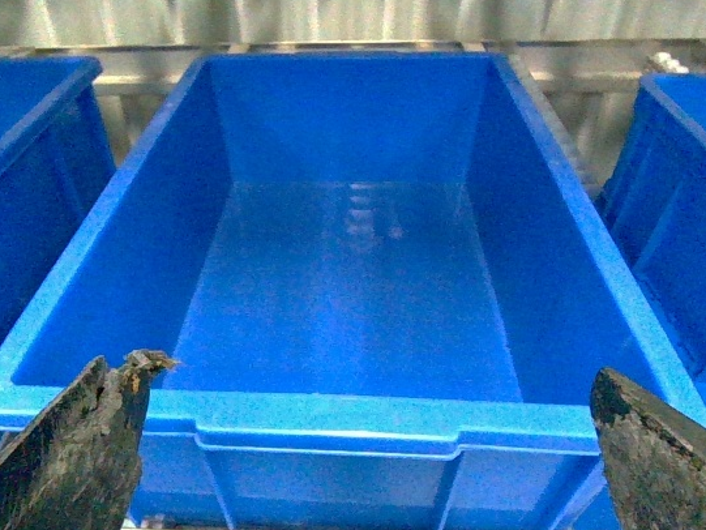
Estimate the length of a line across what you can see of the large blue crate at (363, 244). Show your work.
True size ≈ 35.1 cm
Opposite edges: (43, 285), (645, 300)
Apparent size = √((645 - 43)² + (300 - 285)²) = 602 px
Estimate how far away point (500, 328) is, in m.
0.51
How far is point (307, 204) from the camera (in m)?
0.69
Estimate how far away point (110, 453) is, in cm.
8.4
